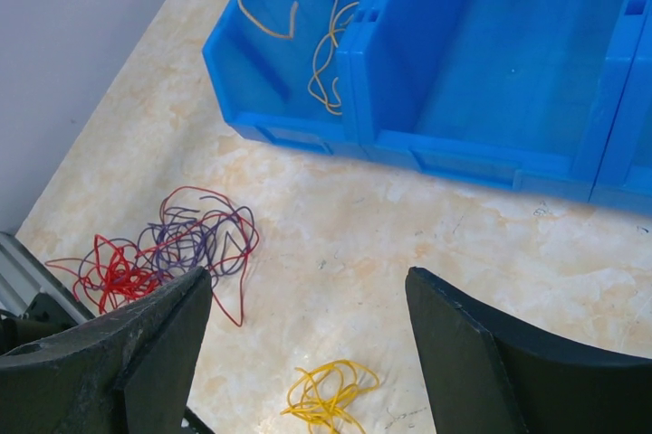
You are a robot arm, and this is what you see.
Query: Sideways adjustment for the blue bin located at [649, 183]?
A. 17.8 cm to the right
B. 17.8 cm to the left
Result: A
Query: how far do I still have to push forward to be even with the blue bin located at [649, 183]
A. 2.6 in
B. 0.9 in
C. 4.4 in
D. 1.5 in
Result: A
